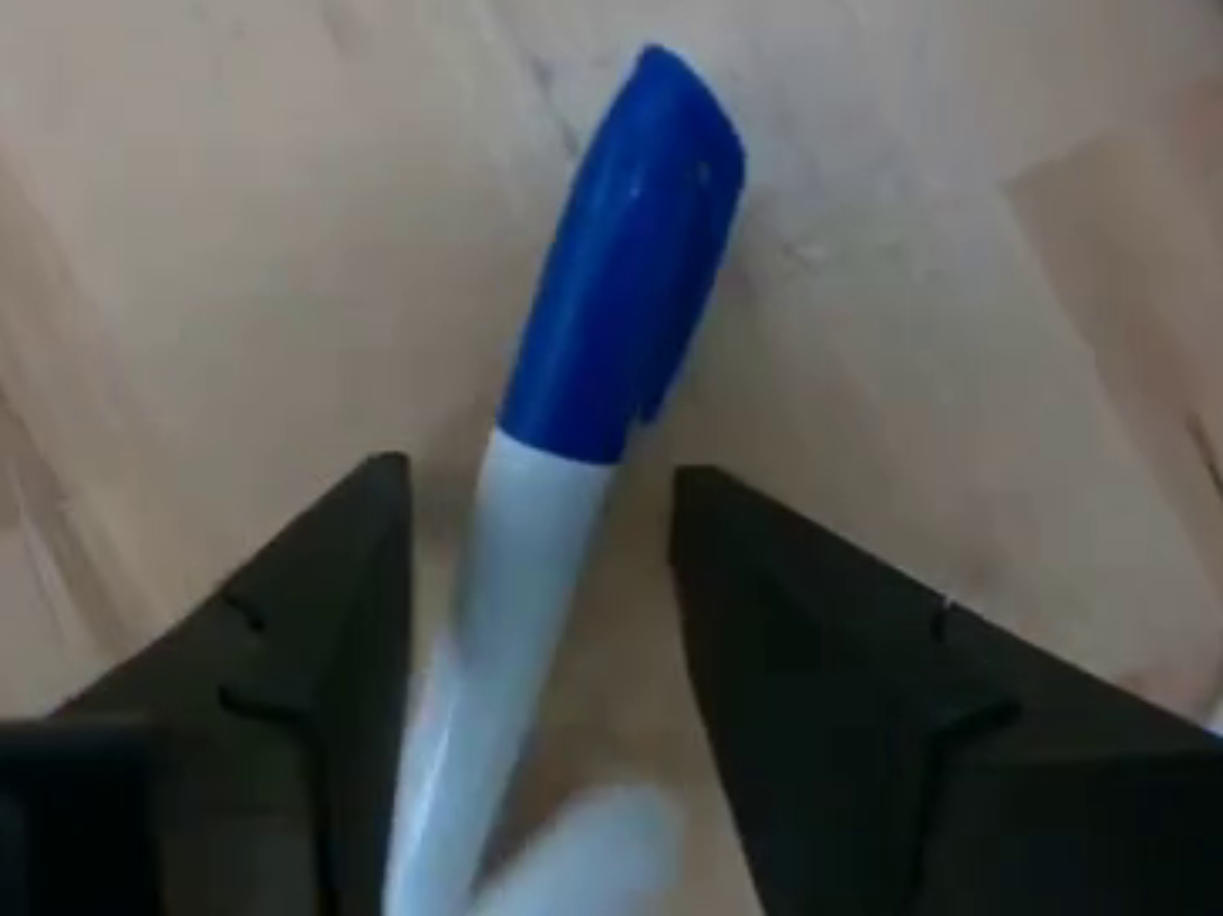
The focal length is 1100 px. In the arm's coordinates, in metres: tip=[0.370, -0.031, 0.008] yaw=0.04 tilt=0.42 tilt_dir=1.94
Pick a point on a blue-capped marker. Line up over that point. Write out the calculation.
Blue-capped marker: at (645, 220)
Spot straight below the gripper: (558, 509)
Error right in the image ~ 0.009 m
Error up in the image ~ 0.028 m
Image right, in the arm's axes = (cos(yaw), sin(yaw)) = (cos(0.04), sin(0.04)) = (0.999, 0.040)
Image up, in the arm's axes = (-sin(yaw), cos(yaw)) = (-0.040, 0.999)
Move = error right * image right + error up * image up = 0.009 * (0.999, 0.040) + 0.028 * (-0.040, 0.999) = (0.008, 0.028) m
Target = tip + move = (0.370, -0.031) + (0.008, 0.028) = (0.378, -0.003) m
Distance to move = sqrt(0.008**2 + 0.028**2) = 0.029 m
Lined up before moving (within 0.02 m)? 0.029 >= 0.02, so no
